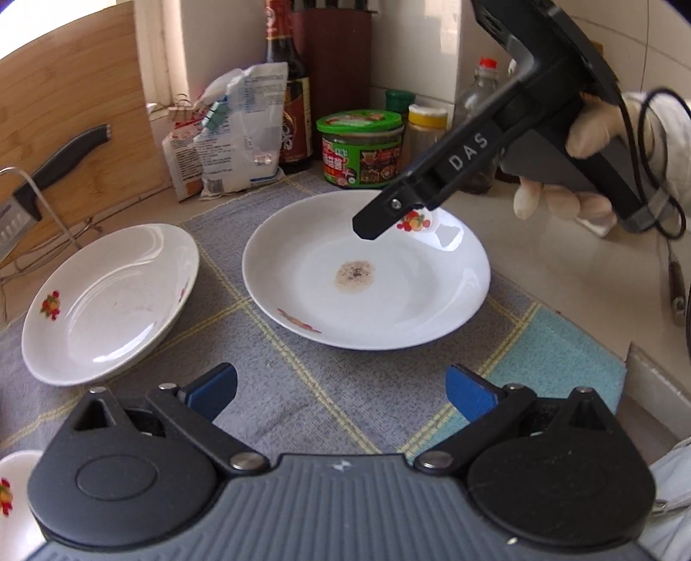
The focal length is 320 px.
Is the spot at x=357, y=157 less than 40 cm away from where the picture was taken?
Yes.
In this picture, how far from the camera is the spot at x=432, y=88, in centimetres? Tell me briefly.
The spot at x=432, y=88 sits 35.2 cm from the camera.
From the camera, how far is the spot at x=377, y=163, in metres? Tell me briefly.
Seen from the camera, the spot at x=377, y=163 lies at a depth of 0.341 m.
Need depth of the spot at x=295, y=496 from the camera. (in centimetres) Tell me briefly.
The spot at x=295, y=496 appears at a camera distance of 5.1 cm.
